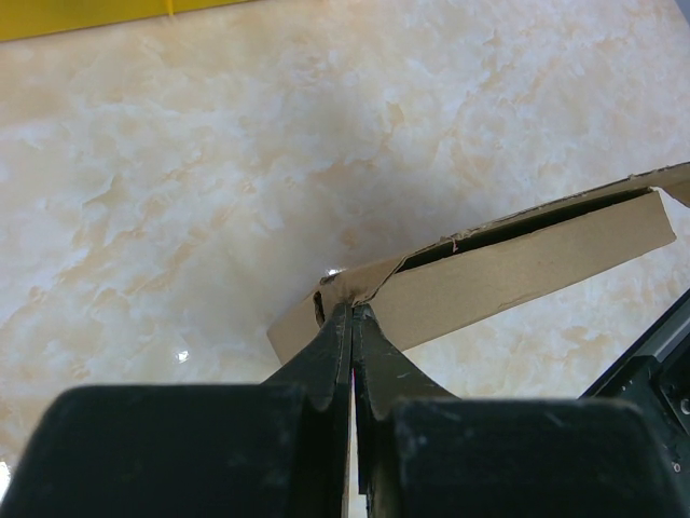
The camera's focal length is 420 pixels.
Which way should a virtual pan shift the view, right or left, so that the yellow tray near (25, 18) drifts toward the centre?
Left.

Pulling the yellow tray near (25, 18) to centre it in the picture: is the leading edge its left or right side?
Right.

